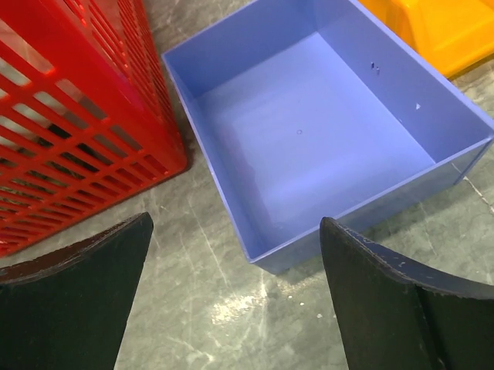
to line up with the blue bin at <319, 117>, should the gripper go left or right? Answer: right
In the wrist camera image, does the blue bin at <319, 117> need to be moved right or left to be at the yellow bin at <453, 25>? Answer: right
in the picture, is the yellow bin at <453, 25> down or up relative to the blue bin at <319, 117>? Answer: up
